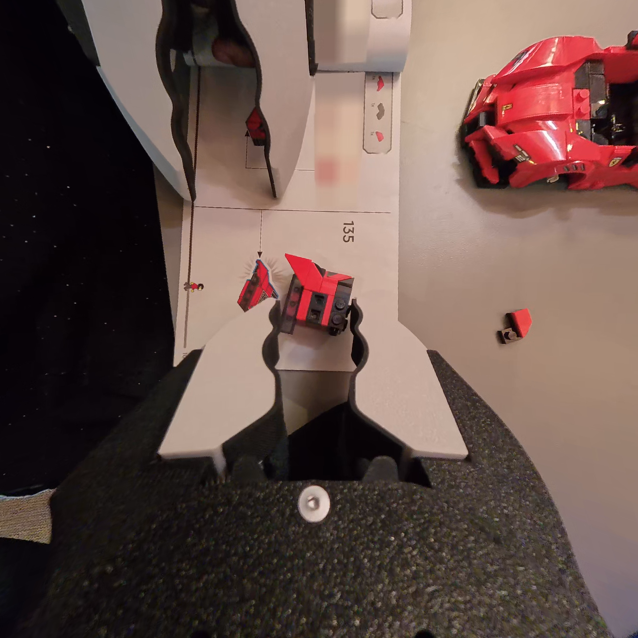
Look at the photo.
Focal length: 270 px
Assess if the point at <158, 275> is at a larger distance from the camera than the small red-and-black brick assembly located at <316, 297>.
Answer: Yes
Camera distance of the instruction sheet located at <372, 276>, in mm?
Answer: ~156 mm
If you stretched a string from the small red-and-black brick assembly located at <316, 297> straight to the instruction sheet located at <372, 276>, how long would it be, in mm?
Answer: ~40 mm
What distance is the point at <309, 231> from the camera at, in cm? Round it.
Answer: ~16 cm
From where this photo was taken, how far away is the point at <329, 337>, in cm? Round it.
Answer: ~15 cm
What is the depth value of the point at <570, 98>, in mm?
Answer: ~133 mm
